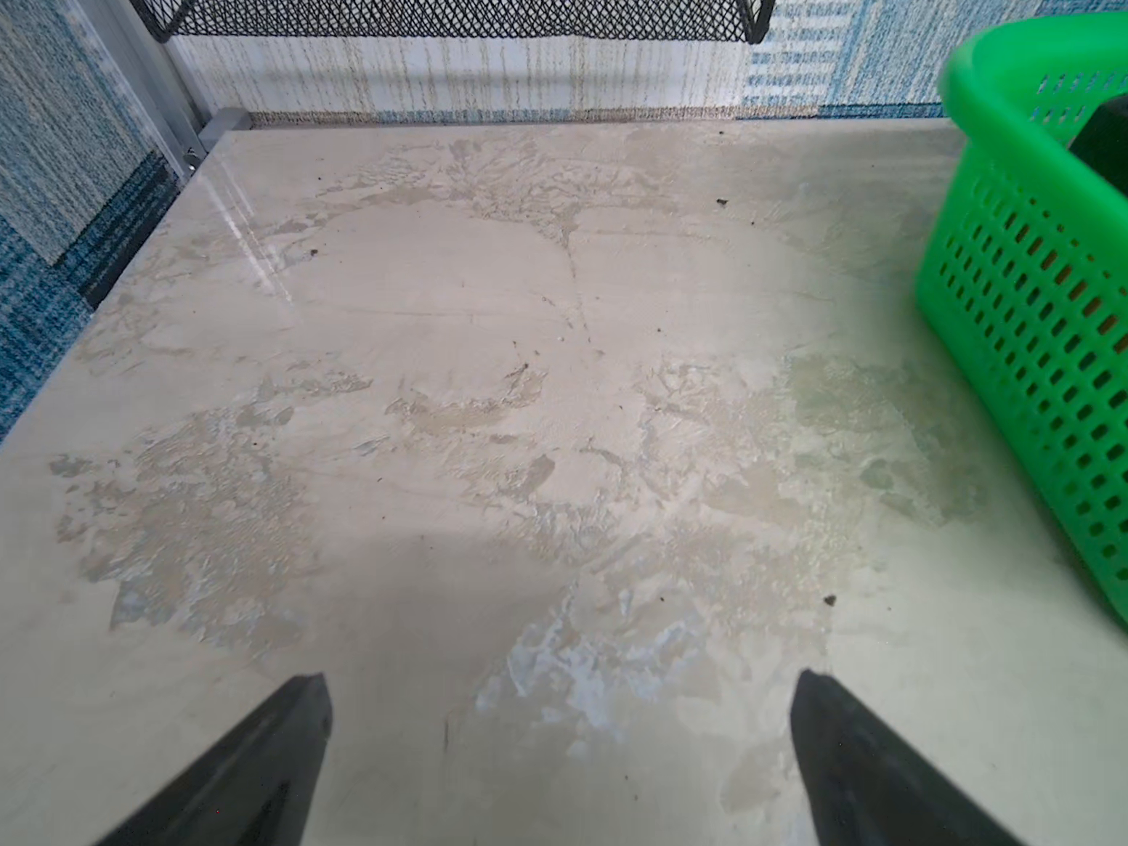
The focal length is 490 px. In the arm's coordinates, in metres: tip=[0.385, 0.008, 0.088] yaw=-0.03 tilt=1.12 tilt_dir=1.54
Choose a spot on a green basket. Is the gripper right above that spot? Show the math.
Green basket: pixel (1120, 361)
Where the gripper would land: (563, 742)
Gap right in the picture ≈ 0.170 m
Gap up in the picture ≈ 0.087 m
Picture right, in the arm's axes = (cos(yaw), sin(yaw)) = (cos(-0.03), sin(-0.03)) = (1.000, -0.030)
Picture up, in the arm's axes = (-sin(yaw), cos(yaw)) = (0.030, 1.000)
Move = gap right * picture right + gap up * picture up = 0.170 * (1.000, -0.030) + 0.087 * (0.030, 1.000) = (0.173, 0.082) m
New position = tip + move = (0.385, 0.008) + (0.173, 0.082) = (0.558, 0.090) m
Distance to move = sqrt(0.173^2 + 0.082^2) = 0.191 m
Lined up (within 0.02 m)? 0.191 >= 0.02, so no
